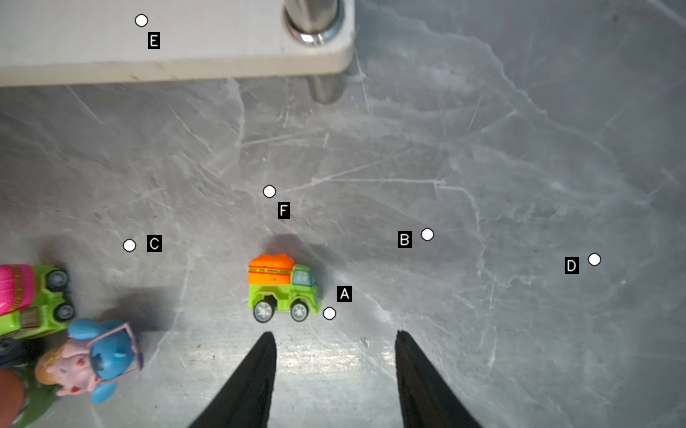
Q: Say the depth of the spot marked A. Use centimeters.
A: 17.7 cm.
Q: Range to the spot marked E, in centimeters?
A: 12.4 cm.
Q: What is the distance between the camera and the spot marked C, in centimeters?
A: 18.5 cm.
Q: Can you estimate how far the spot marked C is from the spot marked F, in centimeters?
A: 11.5 cm.
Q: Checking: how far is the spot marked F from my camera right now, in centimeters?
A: 18.3 cm.
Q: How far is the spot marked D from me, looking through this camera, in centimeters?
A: 17.1 cm.
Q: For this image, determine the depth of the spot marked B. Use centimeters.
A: 17.7 cm.
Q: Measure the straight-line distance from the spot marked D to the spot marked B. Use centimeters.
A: 11.8 cm.
